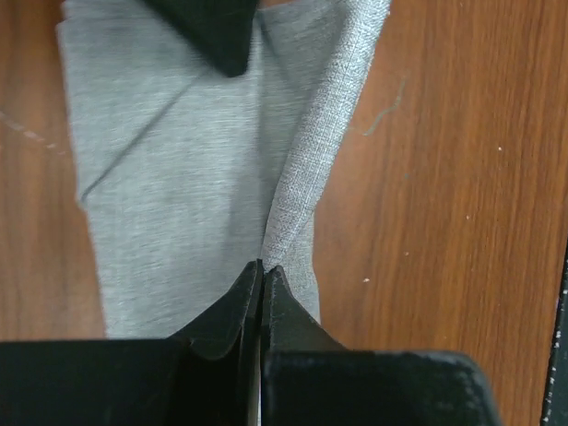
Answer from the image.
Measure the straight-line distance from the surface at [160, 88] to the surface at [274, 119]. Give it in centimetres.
Measured point to point, the surface at [160, 88] and the surface at [274, 119] are 5.6 centimetres apart.
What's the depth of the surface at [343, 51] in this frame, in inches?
The z-distance from the camera to the surface at [343, 51] is 5.4 inches.
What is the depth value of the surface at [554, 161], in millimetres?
Relative to the camera, the surface at [554, 161] sits at a depth of 242 millimetres.
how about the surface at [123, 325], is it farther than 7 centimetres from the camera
Yes.
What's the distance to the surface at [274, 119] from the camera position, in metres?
The surface at [274, 119] is at a depth of 0.173 metres.
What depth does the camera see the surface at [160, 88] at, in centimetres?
From the lens, the surface at [160, 88] is about 17.0 centimetres away.
